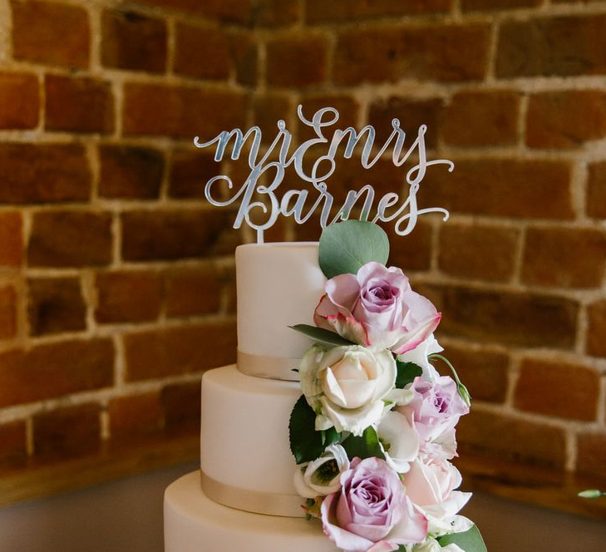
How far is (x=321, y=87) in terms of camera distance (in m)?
1.51

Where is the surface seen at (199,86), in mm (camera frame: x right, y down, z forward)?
(-189, -344, 1466)

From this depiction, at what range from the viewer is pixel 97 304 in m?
1.34

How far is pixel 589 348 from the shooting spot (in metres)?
1.23

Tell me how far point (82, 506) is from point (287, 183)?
2.30ft

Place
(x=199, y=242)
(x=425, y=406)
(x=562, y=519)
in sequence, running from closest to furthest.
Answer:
1. (x=425, y=406)
2. (x=562, y=519)
3. (x=199, y=242)

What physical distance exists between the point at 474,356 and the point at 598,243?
0.28 m

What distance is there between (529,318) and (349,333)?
50cm

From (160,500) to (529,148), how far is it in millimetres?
858

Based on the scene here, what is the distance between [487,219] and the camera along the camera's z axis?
1312 millimetres

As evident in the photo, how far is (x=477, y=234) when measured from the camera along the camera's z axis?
132 centimetres

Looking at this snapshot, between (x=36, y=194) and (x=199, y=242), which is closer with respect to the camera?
(x=36, y=194)

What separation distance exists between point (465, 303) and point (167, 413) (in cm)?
57

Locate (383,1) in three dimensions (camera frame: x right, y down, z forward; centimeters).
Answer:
(14, -48, 140)

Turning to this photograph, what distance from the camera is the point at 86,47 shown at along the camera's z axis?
1.29 meters

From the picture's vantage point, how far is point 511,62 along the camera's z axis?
1.27 m

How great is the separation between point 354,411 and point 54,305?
64 cm

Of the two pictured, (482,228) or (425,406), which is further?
(482,228)

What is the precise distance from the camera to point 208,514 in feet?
3.17

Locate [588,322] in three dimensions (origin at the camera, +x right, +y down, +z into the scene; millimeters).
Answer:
(435, 72, 1224)

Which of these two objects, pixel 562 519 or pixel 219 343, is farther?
pixel 219 343

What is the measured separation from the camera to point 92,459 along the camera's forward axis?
1.29 m

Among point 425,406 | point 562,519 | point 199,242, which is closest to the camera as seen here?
point 425,406
